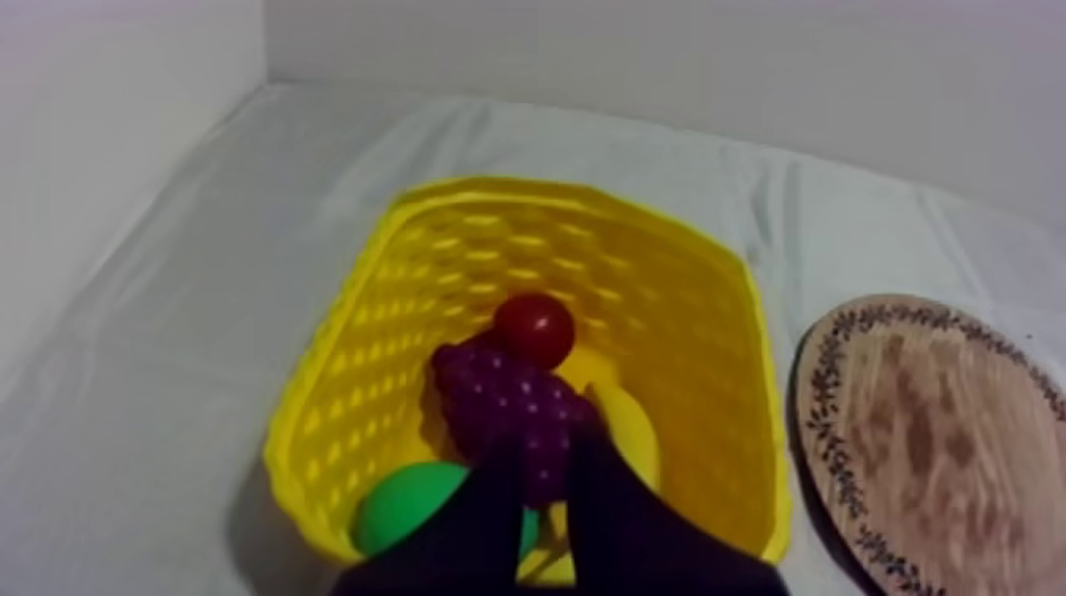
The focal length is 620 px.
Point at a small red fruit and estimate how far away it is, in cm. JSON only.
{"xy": [533, 328], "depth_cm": 33.9}
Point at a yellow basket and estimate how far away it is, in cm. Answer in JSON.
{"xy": [700, 317], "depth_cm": 32.1}
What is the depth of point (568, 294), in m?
0.374
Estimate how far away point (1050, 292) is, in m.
0.488
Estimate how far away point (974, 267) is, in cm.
50.8
